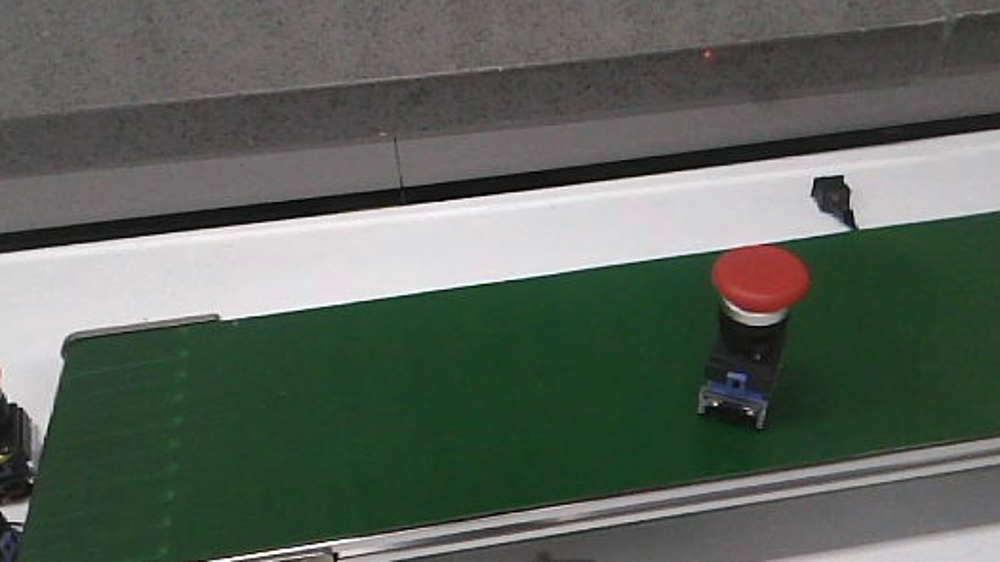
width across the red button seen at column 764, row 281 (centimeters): 3.7
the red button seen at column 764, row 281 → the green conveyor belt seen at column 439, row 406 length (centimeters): 15.7
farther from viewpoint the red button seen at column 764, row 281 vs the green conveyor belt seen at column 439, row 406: green conveyor belt
